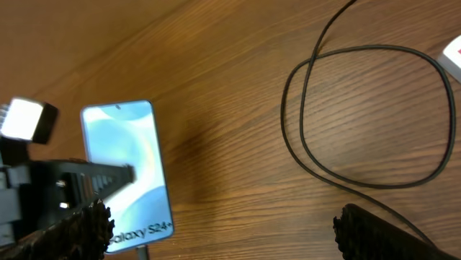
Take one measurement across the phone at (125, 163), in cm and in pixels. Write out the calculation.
True size ≈ 15.5 cm
Edges: (115, 103), (139, 245)
Apparent size = sqrt((139 - 115)^2 + (245 - 103)^2) = 144 px
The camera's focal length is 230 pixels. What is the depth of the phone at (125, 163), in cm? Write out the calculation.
Depth = focal length * true size / apparent size = 230 * 15.5 / 144 = 24.8 cm
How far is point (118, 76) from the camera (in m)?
0.517
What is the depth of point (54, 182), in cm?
22.0
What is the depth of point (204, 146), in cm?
40.6
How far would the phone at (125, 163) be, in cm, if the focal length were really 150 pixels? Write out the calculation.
Depth = focal length * true size / apparent size = 150 * 15.5 / 144 = 16.1 cm
